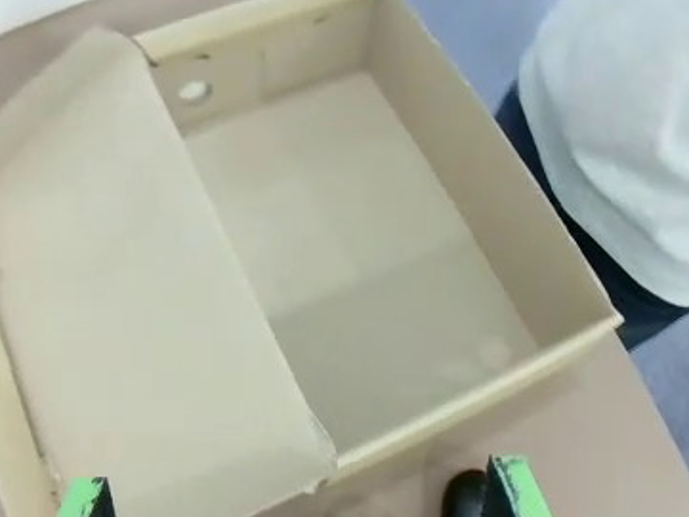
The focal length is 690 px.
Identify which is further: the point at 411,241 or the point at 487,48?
the point at 487,48

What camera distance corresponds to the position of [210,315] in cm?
40.6

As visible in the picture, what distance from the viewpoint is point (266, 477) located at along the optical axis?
380 mm

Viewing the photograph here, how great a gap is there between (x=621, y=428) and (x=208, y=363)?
13.28 inches

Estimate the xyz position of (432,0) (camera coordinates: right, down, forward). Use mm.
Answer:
(288, -793, 2037)

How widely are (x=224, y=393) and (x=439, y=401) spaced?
7.29 inches

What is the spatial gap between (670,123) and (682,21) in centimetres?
8.5

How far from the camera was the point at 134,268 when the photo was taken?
435mm

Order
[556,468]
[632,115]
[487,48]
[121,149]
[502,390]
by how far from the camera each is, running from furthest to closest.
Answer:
[487,48]
[632,115]
[556,468]
[121,149]
[502,390]

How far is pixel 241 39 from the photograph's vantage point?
1.701 ft

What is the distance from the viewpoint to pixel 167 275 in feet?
1.39

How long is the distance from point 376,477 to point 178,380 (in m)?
0.17

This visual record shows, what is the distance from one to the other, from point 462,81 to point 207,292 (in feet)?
0.81

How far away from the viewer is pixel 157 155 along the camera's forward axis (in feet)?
1.45

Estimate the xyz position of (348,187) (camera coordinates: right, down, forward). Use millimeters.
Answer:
(4, -59, 578)

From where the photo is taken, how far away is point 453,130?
540 mm

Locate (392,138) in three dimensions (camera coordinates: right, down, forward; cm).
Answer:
(4.3, -10.5, 60.3)

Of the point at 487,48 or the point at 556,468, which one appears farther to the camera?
the point at 487,48

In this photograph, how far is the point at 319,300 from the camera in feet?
1.75

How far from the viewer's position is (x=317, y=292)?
0.54 metres

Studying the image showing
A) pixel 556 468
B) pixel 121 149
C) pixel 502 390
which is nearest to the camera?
pixel 502 390

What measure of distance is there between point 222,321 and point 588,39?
0.41 m

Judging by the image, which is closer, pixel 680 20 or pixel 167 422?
pixel 167 422
